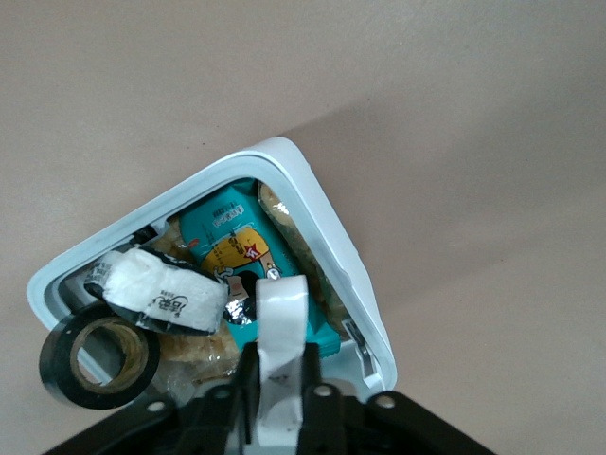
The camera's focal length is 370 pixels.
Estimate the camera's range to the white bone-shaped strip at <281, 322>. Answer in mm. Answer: I'd estimate 142 mm.
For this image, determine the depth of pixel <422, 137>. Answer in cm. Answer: That's 26.3 cm.
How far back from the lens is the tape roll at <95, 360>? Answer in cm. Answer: About 19.7 cm from the camera.
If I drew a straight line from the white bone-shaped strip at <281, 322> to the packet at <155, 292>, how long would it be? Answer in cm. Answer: roughly 6.7 cm
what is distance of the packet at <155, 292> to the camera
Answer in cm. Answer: The packet at <155, 292> sits about 17.0 cm away.
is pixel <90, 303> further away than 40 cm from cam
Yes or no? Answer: no
